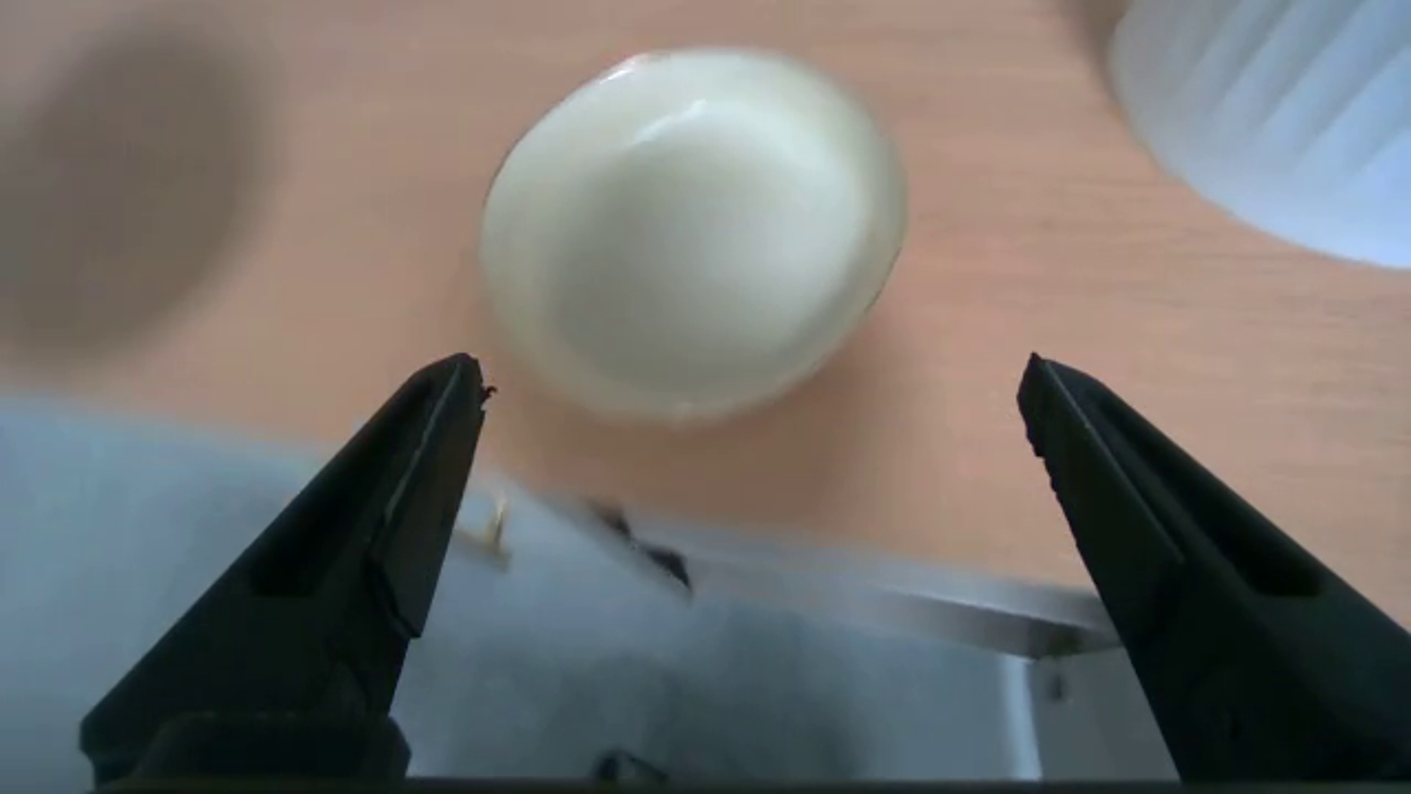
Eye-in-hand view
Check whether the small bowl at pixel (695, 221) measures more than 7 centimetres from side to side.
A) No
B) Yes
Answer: B
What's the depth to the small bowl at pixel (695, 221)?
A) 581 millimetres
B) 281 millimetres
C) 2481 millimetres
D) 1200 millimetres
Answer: B
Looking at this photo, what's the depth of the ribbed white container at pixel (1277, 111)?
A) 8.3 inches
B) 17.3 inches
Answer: A
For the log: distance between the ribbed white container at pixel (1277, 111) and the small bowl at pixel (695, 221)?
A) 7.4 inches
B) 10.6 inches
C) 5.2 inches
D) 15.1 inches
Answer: A
